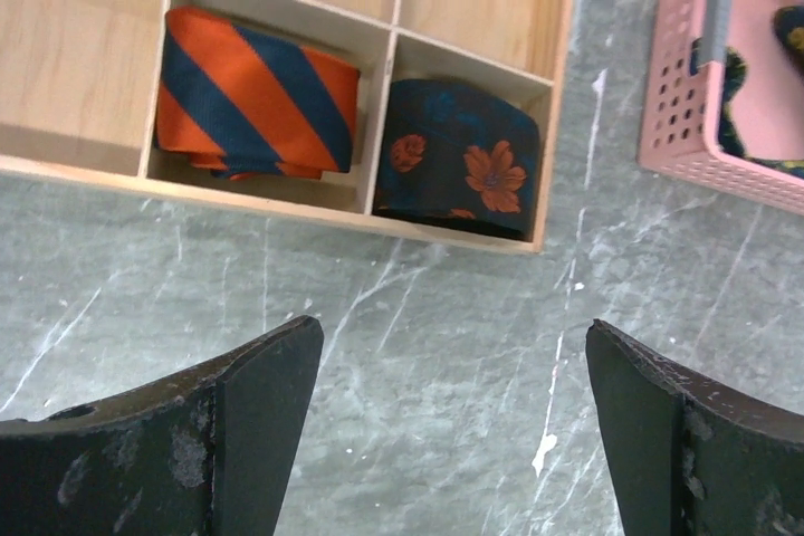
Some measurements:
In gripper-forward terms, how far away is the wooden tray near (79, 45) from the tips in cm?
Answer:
16.9 centimeters
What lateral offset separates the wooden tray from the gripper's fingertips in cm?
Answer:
Left: 20.3 centimeters
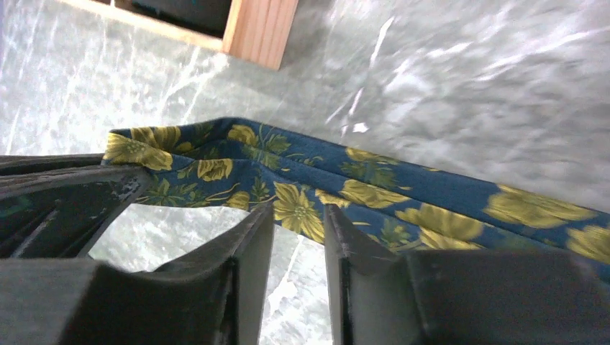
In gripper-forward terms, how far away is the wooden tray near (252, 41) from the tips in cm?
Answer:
9.1 centimeters
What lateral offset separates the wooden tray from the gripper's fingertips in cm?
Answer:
Left: 2.8 centimeters
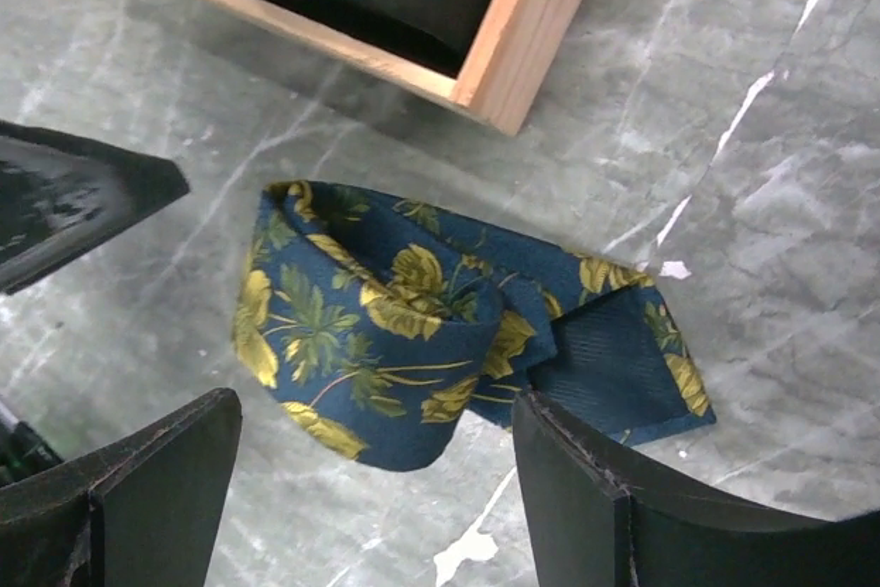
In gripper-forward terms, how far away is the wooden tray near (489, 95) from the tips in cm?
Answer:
8.5 centimeters
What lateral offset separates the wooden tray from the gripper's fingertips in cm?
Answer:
Right: 3.2 centimeters
